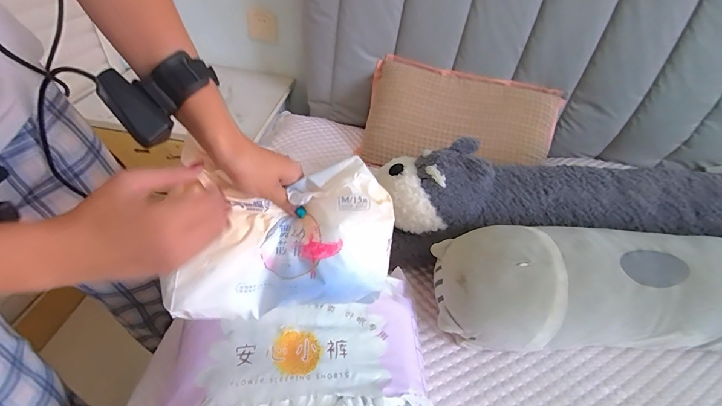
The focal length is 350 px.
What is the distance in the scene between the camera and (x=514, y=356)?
1.795ft

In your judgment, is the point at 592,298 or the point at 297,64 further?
the point at 297,64

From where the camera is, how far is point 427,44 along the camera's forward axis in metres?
0.849

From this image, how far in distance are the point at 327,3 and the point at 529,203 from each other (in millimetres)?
624

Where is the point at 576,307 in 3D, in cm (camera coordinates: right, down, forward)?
(29.5, 14.3, 48.2)

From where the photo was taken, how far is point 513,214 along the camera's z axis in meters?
0.599

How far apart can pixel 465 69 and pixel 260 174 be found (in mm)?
688

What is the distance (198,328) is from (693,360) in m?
0.732

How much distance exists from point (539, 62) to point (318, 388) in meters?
0.824

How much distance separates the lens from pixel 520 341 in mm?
478

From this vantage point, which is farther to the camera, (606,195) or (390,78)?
(390,78)

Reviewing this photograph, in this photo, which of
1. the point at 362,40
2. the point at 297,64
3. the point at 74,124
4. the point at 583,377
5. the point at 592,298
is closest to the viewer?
the point at 74,124

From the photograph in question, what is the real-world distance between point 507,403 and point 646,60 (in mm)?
765

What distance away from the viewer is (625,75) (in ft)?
2.548

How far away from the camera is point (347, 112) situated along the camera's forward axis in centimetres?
98.0

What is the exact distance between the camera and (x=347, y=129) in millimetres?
967

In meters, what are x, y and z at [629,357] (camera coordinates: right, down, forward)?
(0.423, 0.244, 0.553)

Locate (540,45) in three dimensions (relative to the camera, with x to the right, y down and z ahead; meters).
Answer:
(0.407, -0.357, 0.798)

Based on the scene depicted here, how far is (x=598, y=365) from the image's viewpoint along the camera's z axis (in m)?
0.545

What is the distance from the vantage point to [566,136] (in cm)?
91.7

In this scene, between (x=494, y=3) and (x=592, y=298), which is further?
(x=494, y=3)

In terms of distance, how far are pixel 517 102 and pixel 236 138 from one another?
28.06 inches

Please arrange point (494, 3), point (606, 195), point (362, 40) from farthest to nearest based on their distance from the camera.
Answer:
1. point (362, 40)
2. point (494, 3)
3. point (606, 195)
